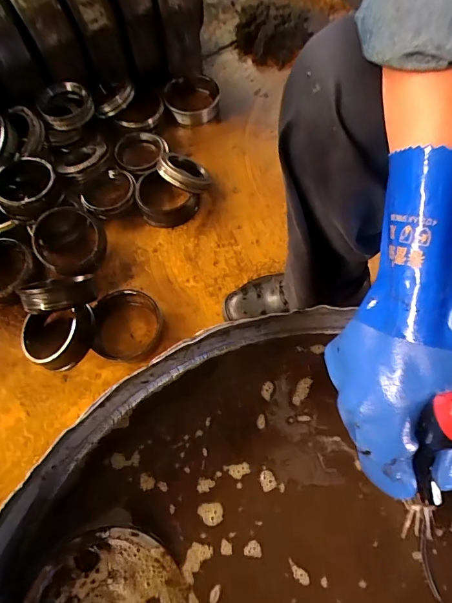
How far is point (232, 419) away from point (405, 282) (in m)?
0.20

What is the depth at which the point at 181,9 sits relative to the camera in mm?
713

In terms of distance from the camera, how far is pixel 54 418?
64.8cm

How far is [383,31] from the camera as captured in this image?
0.24 metres

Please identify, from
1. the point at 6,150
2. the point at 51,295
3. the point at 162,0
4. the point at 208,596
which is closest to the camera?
the point at 208,596

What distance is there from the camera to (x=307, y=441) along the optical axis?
13.68 inches

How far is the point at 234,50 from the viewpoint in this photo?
79.2 centimetres

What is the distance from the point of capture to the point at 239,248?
0.74m

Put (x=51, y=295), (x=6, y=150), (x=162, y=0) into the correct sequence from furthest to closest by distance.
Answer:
1. (x=6, y=150)
2. (x=162, y=0)
3. (x=51, y=295)

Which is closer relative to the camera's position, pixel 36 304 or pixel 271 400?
pixel 271 400

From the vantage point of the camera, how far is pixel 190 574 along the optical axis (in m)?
0.31

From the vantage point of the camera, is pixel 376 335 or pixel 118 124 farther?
pixel 118 124

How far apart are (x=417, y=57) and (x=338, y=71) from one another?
60 millimetres

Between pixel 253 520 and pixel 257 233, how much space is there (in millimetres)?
513

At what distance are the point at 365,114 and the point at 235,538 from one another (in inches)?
13.49

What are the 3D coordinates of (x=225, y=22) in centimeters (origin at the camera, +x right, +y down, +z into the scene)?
(-0.2, -56.8, 80.2)

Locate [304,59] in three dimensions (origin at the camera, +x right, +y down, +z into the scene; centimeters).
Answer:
(5.8, -18.0, 29.3)

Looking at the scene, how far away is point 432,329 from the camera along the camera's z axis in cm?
22.0

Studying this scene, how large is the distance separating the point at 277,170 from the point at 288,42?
24.8 cm

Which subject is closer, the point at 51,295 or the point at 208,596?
the point at 208,596

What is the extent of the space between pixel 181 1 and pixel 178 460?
0.76 m

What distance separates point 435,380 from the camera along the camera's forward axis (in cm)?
22.3

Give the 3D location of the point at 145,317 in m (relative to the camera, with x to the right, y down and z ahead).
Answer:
(-0.142, 0.028, 0.699)
